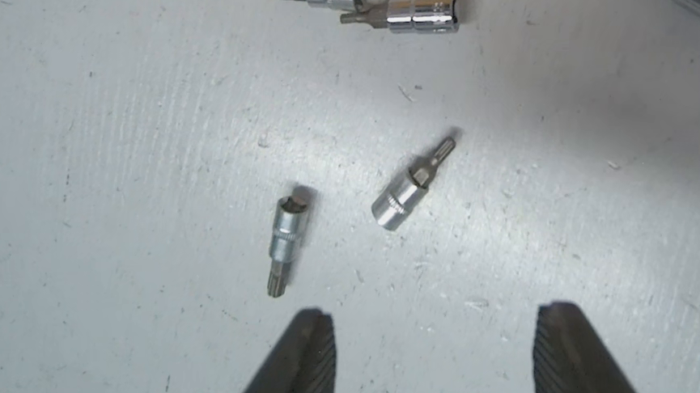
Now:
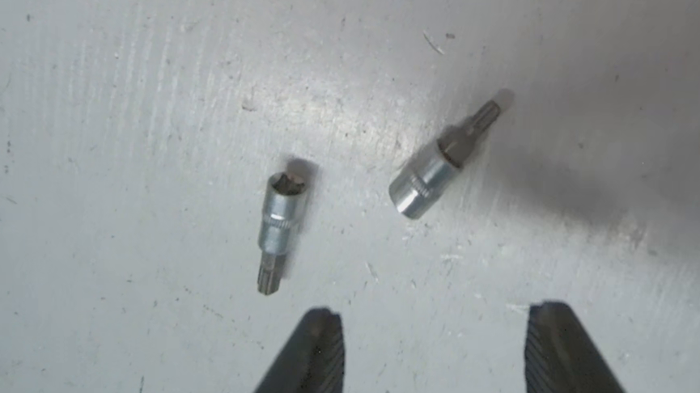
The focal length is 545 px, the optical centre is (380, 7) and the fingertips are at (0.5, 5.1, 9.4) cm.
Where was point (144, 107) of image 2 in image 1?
[180, 145]
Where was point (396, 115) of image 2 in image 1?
[378, 149]
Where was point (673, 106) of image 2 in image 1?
[584, 140]
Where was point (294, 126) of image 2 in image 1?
[299, 159]
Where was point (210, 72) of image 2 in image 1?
[234, 116]
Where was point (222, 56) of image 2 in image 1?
[243, 104]
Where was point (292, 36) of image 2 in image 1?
[298, 88]
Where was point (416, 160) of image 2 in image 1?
[392, 184]
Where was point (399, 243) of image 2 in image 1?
[380, 253]
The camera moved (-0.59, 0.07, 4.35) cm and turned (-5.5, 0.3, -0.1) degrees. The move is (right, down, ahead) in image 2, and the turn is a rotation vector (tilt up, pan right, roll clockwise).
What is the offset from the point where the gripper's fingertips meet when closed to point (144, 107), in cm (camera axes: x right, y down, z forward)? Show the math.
Same point in image 1: (180, 145)
Lens distortion: small
Without the rotation = (180, 145) rotated by (5.5, -0.3, 0.1) degrees = (180, 90)
Parallax in x = 180 - 144 = 36 px
Pixels from centre = 180 - 380 = -200 px
Depth = (focal length * move right - pixels from centre * move ahead) / parallax = (545 * (-0.59) - (-200) * 4.35) / 36 = (-321.55 - (-870)) / 36 = 548.45 / 36 = 15.2 cm
Right of the camera ≈ -6.6 cm
Down from the camera ≈ 2.6 cm
Offset = (right, down, depth) - fingertips = (-6.6, 2.6, 15.2) - (0.5, 5.1, 9.4) = (-7.1, -2.5, 5.8) cm
Between the fingers? no
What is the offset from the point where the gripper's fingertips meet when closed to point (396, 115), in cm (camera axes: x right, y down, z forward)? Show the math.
Same point in image 1: (378, 149)
Lens distortion: small
Without the rotation = (378, 149) rotated by (5.5, -0.3, 0.1) degrees = (375, 94)
Parallax in x = 375 - 396 = -21 px
Pixels from centre = 375 - 380 = -5 px
Depth = (focal length * move right - pixels from centre * move ahead) / parallax = (545 * (-0.59) - (-5) * 4.35) / (-21) = (-321.55 - (-21.75)) / (-21) = -299.8 / (-21) = 14.3 cm
Right of the camera = (x - centre x) * depth / focal length = (396 - 380) * 14.3 / 545 = 0.4 cm
Down from the camera = (y - centre y) * depth / focal length = (115 - 7) * 14.3 / 545 = 2.8 cm
Offset = (right, down, depth) - fingertips = (0.4, 2.8, 14.3) - (0.5, 5.1, 9.4) = (-0.1, -2.3, 4.9) cm
Between the fingers? no
